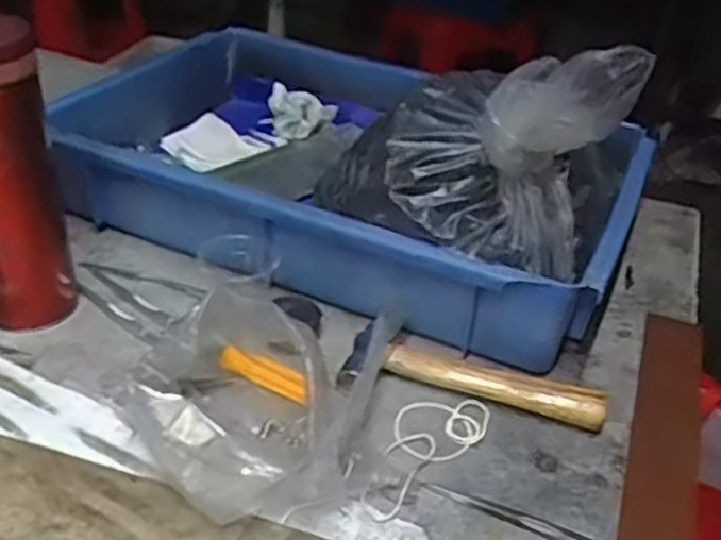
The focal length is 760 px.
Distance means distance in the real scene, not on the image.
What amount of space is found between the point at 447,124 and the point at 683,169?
237.3cm

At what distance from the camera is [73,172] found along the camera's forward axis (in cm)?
56.6

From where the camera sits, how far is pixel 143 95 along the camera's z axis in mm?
656

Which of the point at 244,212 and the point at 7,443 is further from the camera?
the point at 244,212

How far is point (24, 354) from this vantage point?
47.4cm

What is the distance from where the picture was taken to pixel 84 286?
0.527 m

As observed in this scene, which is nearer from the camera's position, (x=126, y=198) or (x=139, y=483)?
(x=139, y=483)

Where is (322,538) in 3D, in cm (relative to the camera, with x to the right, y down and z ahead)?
(-1.9, 13.3, 37.3)

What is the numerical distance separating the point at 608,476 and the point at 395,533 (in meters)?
0.130

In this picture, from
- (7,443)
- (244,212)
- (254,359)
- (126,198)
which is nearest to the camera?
(7,443)

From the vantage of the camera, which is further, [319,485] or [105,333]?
[105,333]

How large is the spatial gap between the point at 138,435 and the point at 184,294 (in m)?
0.136

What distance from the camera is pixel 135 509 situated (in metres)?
0.383

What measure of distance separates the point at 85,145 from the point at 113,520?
0.280 m

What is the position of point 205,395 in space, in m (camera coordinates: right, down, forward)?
(-0.093, 0.075, 0.453)

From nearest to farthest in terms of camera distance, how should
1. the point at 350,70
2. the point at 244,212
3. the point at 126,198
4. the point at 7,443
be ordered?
the point at 7,443, the point at 244,212, the point at 126,198, the point at 350,70

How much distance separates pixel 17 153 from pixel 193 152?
0.873 ft

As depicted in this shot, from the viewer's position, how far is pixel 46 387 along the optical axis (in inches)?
17.59

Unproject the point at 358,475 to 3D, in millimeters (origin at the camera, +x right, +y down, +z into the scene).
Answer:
(-1, 108, 397)

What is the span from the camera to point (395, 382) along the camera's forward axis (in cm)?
47.8

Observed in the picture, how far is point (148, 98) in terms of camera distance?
0.665 meters

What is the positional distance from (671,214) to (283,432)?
1.494 feet

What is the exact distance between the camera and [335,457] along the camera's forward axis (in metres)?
0.363
